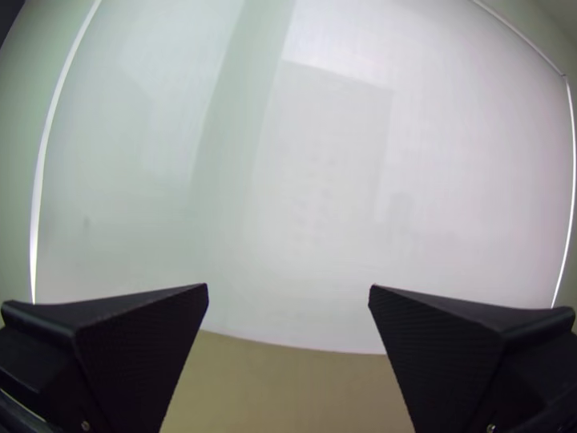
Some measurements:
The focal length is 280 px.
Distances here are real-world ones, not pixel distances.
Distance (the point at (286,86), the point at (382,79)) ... 9.4 in.
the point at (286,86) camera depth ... 22.5 in.
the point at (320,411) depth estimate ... 14.5 in.
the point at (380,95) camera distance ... 23.3 in.
